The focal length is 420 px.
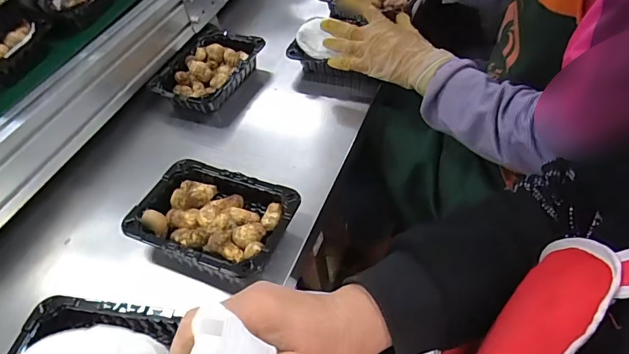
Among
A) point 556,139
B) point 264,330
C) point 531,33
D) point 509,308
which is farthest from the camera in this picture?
point 531,33

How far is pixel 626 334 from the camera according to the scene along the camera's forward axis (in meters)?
0.190

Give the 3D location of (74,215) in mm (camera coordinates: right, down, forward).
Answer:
(-330, 53, 599)

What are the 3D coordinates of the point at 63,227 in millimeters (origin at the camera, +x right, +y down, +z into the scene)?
(-342, 69, 592)

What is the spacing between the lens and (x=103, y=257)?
621 mm

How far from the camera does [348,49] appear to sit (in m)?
0.646

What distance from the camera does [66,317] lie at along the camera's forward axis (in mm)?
438

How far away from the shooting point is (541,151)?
1.468 feet

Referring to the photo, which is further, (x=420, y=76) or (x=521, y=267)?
(x=420, y=76)

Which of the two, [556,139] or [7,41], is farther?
[7,41]

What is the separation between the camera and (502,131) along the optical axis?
47.8cm

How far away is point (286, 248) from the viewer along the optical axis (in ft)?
1.673

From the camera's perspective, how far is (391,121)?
2.308 ft

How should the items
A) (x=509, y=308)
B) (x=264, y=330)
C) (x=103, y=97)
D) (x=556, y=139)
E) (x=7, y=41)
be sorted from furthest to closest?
(x=103, y=97), (x=7, y=41), (x=556, y=139), (x=509, y=308), (x=264, y=330)

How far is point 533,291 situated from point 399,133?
0.443 meters

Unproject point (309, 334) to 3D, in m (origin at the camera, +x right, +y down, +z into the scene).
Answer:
(-0.003, 0.092, 0.245)

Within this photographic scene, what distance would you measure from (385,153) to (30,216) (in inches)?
19.81

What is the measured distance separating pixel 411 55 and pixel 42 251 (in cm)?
57.0

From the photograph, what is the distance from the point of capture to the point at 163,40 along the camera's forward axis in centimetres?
74.2

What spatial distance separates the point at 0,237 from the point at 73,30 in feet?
0.971

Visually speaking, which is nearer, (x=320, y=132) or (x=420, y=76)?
(x=420, y=76)

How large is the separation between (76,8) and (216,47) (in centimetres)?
20.4

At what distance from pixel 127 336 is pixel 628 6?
1.469ft
